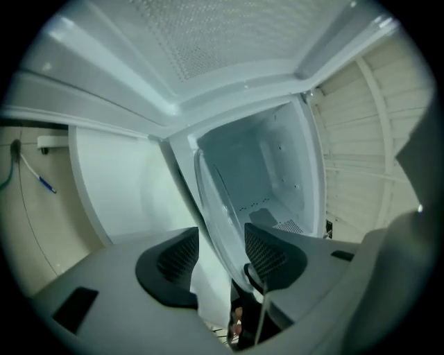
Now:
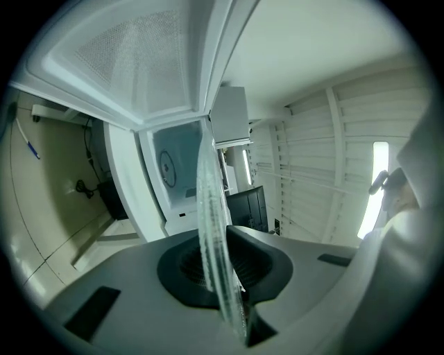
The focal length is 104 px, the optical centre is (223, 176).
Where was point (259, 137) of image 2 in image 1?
hidden
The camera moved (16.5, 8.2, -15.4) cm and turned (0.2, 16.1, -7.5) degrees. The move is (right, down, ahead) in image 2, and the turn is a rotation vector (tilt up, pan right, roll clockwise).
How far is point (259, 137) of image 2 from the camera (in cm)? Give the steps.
Same point in image 1: hidden, so can't triangulate
Depth ≈ 308.9 cm
